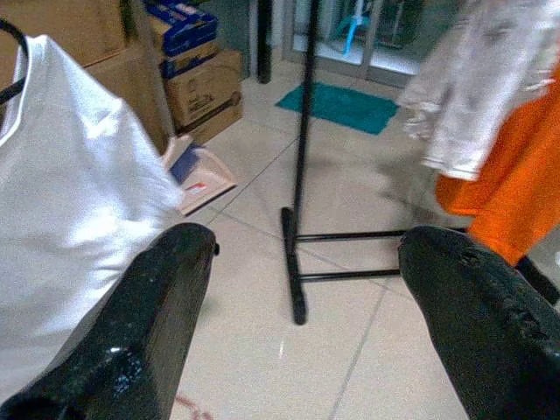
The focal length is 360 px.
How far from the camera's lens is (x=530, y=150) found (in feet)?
2.234

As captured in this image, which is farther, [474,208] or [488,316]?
[474,208]

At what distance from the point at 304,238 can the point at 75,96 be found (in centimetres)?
75.3

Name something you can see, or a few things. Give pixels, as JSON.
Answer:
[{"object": "white garment", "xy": [71, 201]}]

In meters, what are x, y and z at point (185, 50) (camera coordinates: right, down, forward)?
(-0.306, -0.518, 1.162)

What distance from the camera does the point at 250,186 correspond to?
1.218m

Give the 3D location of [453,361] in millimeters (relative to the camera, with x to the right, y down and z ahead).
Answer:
(39, 35, 78)

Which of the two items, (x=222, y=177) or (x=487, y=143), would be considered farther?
(x=222, y=177)

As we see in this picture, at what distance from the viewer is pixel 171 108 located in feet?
4.036

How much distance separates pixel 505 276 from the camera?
0.068 metres

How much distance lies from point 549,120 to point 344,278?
1.830ft

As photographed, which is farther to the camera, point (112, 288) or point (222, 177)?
point (222, 177)

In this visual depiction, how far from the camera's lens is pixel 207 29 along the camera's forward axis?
1203 millimetres

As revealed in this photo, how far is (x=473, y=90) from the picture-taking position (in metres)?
0.612

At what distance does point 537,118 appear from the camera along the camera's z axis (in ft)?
2.165

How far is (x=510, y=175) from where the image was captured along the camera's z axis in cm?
72.7

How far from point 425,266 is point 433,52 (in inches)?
27.28

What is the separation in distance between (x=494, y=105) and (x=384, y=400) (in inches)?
23.81
